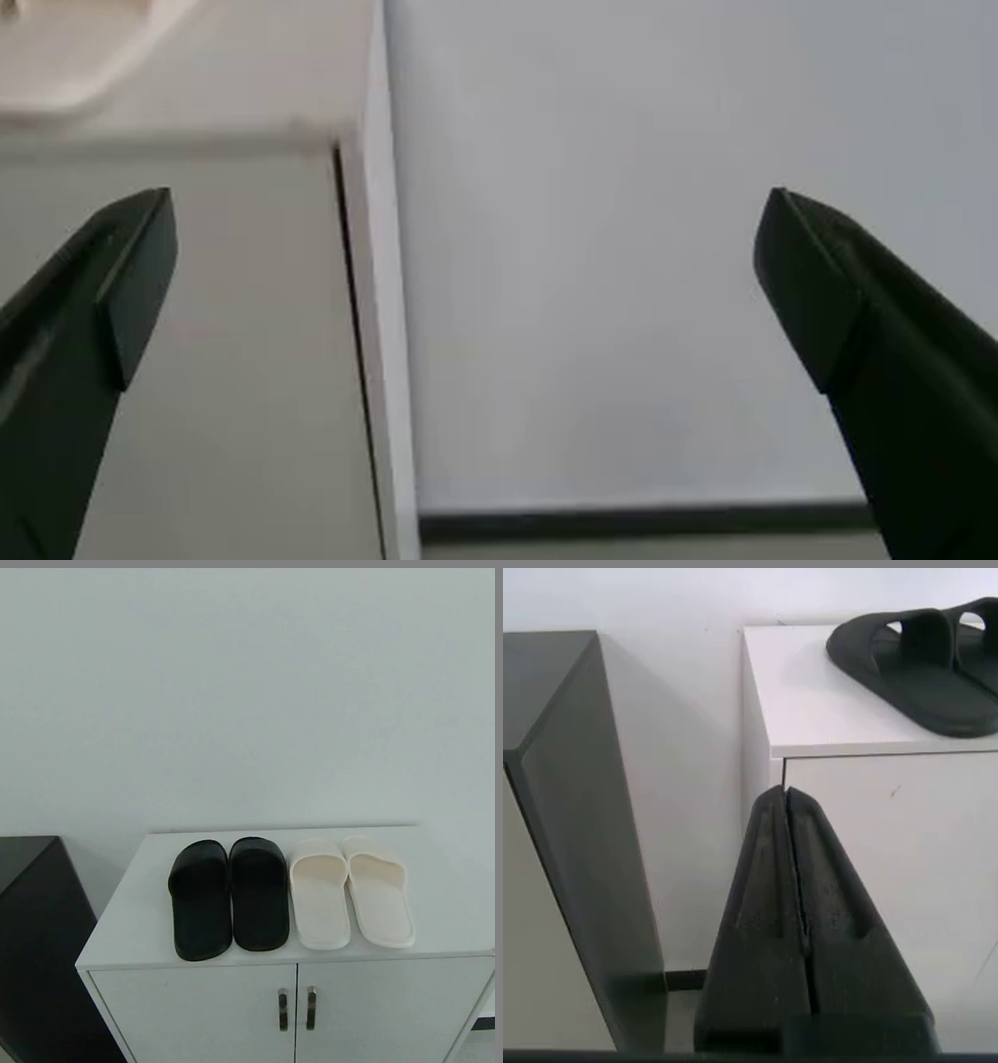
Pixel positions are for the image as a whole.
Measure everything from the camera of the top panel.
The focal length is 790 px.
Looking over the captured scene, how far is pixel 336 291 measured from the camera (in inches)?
15.76

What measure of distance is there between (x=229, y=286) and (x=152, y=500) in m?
0.192

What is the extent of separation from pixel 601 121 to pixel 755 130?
129 mm

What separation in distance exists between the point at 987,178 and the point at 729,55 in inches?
10.87

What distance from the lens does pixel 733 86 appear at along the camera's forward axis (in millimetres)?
648

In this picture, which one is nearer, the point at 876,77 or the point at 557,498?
the point at 876,77

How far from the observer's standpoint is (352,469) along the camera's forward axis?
1.614ft

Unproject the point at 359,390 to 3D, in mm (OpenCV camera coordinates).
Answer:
(-79, 63, 444)

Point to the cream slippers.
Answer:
(13,0)

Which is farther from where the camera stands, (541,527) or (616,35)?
(541,527)

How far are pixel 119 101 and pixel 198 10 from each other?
0.098 metres

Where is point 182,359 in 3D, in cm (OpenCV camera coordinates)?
(-17.6, 4.4, 42.2)

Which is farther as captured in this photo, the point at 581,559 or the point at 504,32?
the point at 581,559

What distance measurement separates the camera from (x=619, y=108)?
65.2 cm

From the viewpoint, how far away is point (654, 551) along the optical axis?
3.030ft

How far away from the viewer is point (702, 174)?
0.697 m

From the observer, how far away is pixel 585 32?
607mm

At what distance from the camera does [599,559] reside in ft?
3.001
